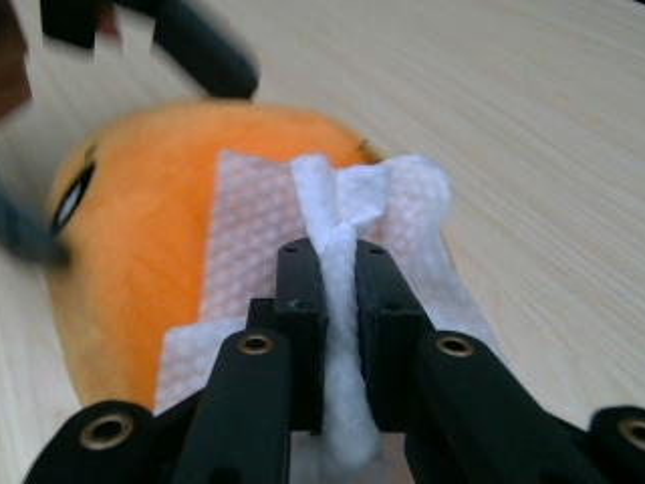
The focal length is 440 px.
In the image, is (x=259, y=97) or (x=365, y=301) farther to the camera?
(x=259, y=97)

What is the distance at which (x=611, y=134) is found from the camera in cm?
29.1

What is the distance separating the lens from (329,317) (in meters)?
0.09

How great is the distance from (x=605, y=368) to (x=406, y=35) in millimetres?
279

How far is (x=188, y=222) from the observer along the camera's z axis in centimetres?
10.1

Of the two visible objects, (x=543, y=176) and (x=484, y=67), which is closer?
(x=543, y=176)

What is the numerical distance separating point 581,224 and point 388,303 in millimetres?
208

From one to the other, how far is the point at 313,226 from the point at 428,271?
34 millimetres

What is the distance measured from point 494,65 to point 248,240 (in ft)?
0.99

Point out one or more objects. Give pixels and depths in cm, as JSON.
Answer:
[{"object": "white wet wipe", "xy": [333, 216], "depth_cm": 11.1}]

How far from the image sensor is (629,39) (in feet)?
1.21

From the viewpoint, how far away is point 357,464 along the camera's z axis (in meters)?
0.07

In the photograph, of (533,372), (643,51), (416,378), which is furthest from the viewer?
(643,51)

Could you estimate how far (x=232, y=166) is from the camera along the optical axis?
0.11 meters

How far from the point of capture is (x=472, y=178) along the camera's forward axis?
25.8cm

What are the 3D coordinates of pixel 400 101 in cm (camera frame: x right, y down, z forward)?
(5.2, -9.5, 30.1)

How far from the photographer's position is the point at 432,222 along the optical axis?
0.12 meters

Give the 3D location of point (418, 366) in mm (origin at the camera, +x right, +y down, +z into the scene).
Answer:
(14, 19, 68)
